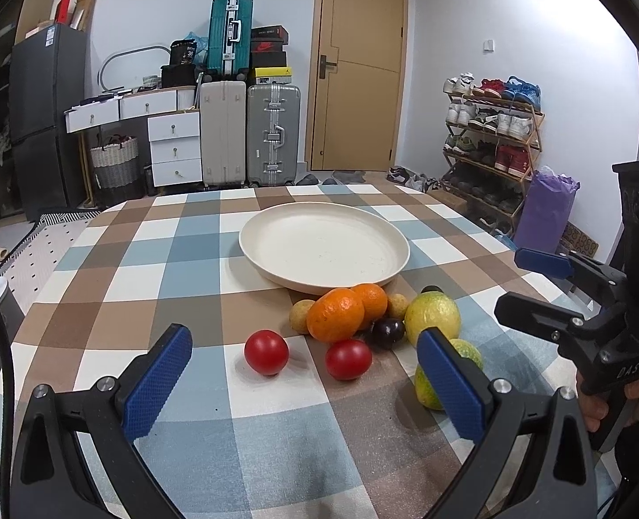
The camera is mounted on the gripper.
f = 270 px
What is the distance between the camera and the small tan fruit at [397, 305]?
It's 270 millimeters away.
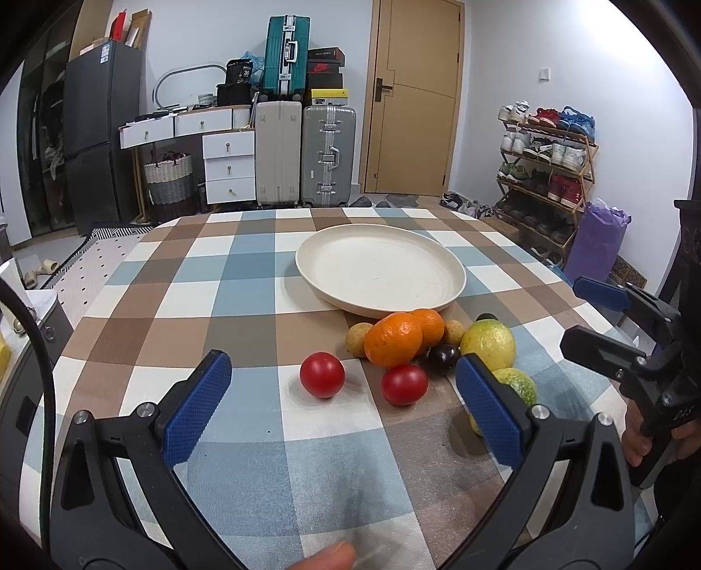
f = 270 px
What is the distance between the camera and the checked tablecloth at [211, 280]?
It's 339 millimeters away.
